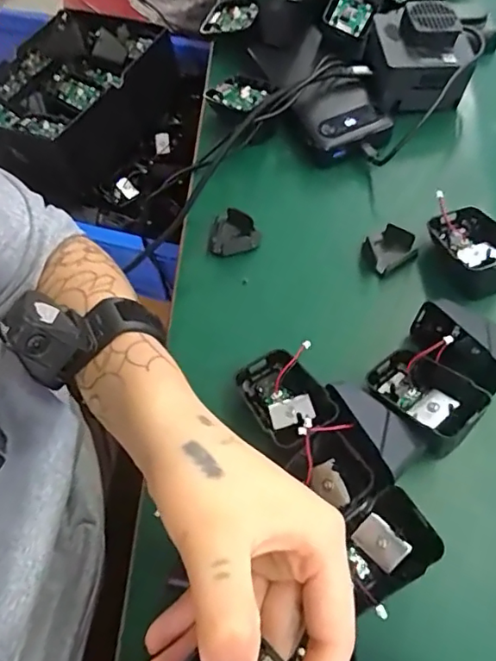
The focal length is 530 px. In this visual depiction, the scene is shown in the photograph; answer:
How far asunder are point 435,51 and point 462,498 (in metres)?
0.361

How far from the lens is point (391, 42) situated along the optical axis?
0.455 meters

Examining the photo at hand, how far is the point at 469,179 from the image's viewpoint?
47.2 centimetres

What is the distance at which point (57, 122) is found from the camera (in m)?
0.651

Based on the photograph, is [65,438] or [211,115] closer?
[65,438]

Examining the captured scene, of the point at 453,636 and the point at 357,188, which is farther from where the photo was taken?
the point at 357,188

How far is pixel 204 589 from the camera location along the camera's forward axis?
18.0 centimetres

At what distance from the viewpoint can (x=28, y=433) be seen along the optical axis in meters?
0.363

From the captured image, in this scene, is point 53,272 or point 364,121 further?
point 364,121

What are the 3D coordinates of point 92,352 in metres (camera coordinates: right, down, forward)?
(-0.086, 0.012, 0.295)

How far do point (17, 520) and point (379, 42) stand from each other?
0.470 meters

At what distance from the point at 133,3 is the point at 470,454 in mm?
1012

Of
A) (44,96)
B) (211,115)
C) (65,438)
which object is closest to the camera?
(65,438)

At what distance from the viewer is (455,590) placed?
0.385m

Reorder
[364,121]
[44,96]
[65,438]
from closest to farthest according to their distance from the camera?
[65,438]
[364,121]
[44,96]

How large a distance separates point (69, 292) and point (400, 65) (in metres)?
0.330

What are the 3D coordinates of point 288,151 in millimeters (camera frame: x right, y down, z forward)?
(35, -155, 460)

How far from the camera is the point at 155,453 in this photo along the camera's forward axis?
0.226 m

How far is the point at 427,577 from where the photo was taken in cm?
39.4

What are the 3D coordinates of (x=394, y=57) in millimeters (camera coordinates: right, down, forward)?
(123, -230, 450)

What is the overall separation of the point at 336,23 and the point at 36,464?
17.61 inches

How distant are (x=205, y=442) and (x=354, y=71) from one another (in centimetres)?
37.7

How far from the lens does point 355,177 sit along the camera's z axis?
1.485 feet
